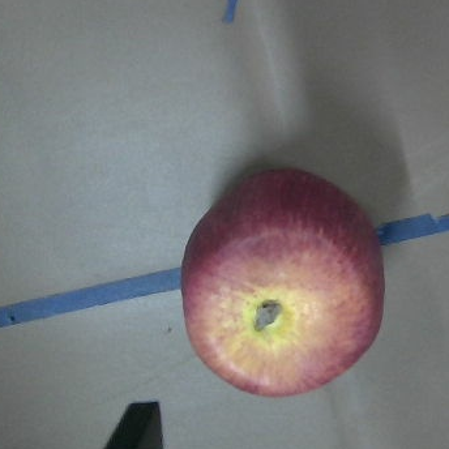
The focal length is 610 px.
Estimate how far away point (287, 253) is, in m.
0.19
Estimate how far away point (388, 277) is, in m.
0.26
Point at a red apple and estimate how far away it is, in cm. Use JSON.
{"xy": [282, 263], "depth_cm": 19.2}
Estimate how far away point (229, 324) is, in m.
0.20
